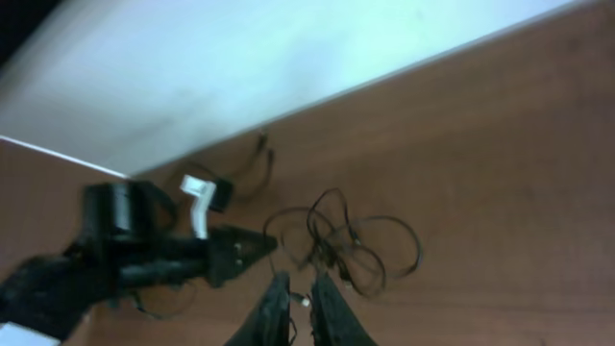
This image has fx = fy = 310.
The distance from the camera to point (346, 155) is 58 cm.
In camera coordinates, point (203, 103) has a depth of 67 cm.
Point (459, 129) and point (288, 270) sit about 37 cm from each other.
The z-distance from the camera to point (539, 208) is 39 cm.
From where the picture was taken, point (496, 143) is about 44 cm away.
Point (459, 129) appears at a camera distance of 48 cm.
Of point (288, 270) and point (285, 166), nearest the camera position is point (288, 270).
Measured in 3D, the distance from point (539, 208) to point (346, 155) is 30 cm.
